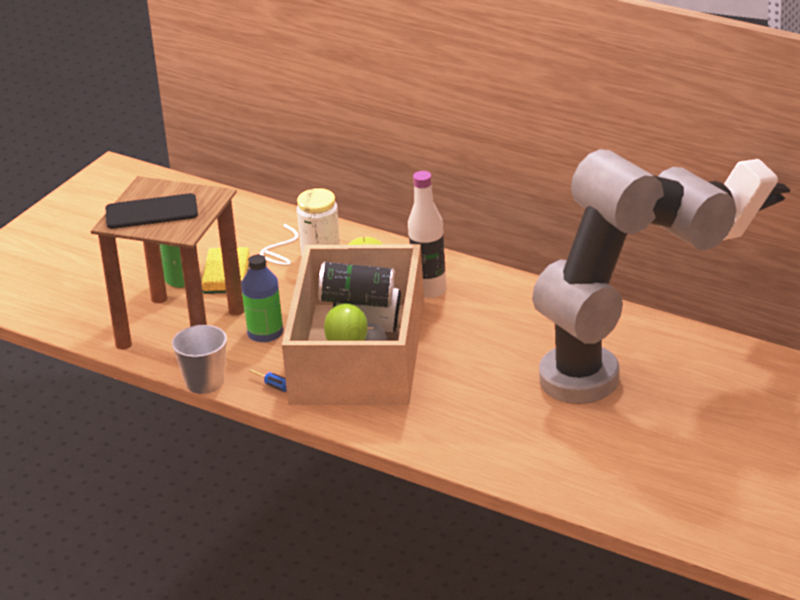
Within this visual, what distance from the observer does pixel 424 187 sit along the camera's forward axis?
3993 millimetres

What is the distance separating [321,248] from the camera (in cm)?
403.3

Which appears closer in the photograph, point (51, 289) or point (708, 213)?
point (708, 213)

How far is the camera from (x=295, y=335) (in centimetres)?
387.0

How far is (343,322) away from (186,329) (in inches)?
10.54

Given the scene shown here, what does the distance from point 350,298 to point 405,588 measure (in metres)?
0.785

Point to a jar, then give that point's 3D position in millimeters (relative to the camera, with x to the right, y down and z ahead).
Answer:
(318, 218), at (-144, -144, 4151)

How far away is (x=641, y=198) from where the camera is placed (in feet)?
12.080

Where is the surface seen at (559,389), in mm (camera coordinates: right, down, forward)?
(258, 145, 3807)

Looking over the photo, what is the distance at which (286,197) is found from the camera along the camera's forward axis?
15.317ft

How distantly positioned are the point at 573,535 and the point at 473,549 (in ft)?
3.214

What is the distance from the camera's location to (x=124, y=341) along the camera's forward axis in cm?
401.9

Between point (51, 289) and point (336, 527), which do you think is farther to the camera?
point (336, 527)

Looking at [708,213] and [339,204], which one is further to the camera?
[339,204]

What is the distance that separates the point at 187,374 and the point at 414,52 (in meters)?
0.798

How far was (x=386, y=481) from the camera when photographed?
4.734 m

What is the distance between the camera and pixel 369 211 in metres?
4.560

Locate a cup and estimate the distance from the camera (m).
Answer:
[201, 357], 3.848 m

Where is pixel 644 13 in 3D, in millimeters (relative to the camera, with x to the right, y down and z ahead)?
(412, -482, 3961)
